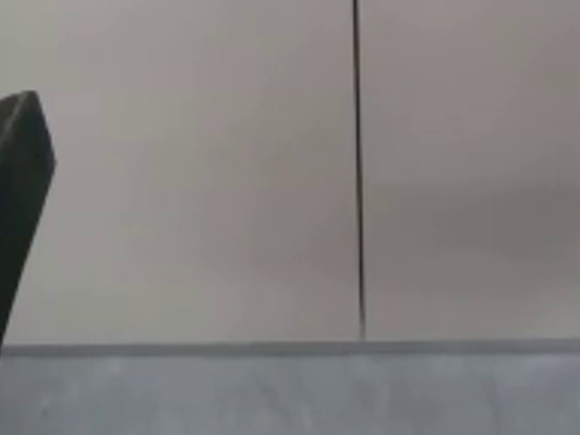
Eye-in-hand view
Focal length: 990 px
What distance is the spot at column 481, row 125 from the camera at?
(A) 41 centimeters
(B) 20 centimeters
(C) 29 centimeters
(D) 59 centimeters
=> D
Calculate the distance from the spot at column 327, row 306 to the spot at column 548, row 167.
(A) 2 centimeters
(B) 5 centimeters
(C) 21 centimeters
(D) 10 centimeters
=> C
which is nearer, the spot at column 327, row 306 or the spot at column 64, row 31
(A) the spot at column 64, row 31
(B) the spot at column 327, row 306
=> A
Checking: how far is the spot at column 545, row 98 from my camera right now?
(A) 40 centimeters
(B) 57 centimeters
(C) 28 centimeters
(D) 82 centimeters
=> B
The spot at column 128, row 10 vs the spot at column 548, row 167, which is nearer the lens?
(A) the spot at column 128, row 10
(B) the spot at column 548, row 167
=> A
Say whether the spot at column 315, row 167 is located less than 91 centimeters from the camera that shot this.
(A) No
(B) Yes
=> B
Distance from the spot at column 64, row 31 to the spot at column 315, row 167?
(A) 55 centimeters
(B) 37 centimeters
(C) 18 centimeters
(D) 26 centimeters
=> C
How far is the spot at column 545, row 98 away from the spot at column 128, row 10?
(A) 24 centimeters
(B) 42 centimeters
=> A
